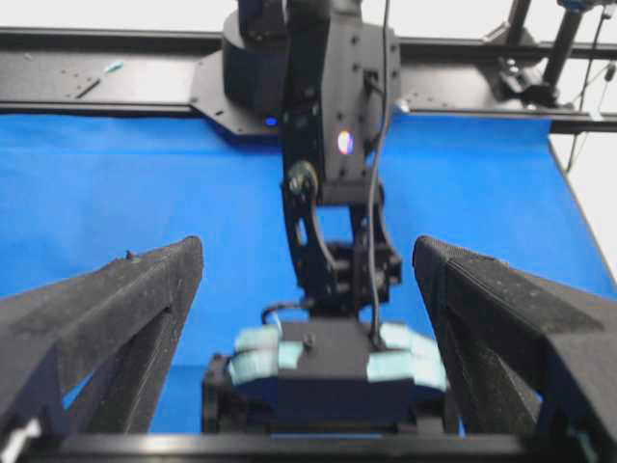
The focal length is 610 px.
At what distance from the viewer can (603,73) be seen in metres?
0.810

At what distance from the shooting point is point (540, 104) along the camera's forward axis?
29.43 inches

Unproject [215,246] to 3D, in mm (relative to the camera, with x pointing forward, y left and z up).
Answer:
(566, 76, -17)

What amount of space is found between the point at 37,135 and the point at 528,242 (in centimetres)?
51.9

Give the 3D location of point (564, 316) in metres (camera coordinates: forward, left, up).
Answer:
(0.099, -0.043, -0.014)

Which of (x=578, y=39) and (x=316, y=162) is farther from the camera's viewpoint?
(x=578, y=39)

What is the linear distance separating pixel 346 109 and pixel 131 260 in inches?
8.43

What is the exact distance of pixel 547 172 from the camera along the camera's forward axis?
2.149 feet

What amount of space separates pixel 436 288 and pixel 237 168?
0.508m

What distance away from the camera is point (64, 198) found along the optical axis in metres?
0.602

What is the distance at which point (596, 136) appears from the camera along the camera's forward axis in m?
0.706

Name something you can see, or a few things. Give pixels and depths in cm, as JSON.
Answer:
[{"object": "black frame rail", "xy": [117, 72], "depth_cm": 75.7}]

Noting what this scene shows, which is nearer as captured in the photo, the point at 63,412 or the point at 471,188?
the point at 63,412

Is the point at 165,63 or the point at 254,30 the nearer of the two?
the point at 254,30

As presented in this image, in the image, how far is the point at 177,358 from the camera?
0.483 meters

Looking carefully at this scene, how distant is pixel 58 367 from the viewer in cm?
9.2

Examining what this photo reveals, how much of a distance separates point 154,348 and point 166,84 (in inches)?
25.68

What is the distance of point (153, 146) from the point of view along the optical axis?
656 mm
